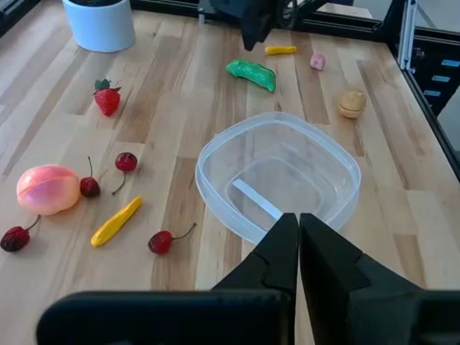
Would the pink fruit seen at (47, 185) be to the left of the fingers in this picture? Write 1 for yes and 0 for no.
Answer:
1
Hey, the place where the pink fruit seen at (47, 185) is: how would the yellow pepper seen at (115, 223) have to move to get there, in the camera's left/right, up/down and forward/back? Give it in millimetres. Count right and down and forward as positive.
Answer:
-59, -41, -19
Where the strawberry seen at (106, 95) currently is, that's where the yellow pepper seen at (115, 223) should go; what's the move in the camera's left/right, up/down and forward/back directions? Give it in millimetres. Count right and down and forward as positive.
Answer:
-62, -160, 96
